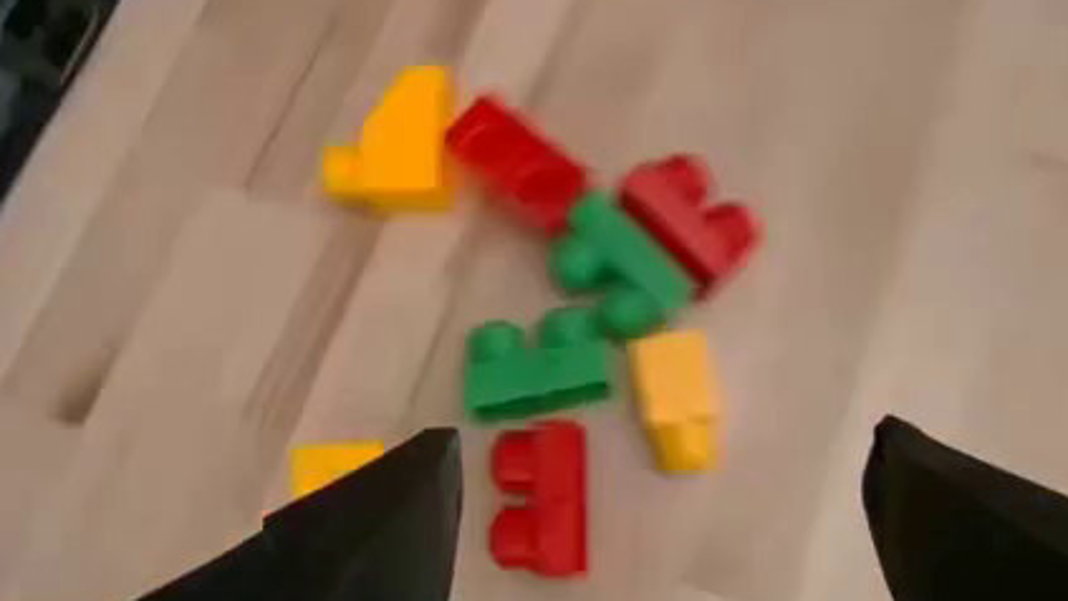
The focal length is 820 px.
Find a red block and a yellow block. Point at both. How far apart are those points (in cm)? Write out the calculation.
Red block: at (539, 455), depth ≈ 33.8 cm
Yellow block: at (387, 175), depth ≈ 36.7 cm
Gap in the image plane ≈ 14.0 cm
Depth gap = 36.7 - 33.8 = 2.9 cm
Distance = √(gap in the image plane² + depth gap²) = √(14.0² + 2.9²) = 14.3 cm
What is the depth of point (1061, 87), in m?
0.406
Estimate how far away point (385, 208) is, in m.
0.389
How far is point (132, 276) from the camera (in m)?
0.390
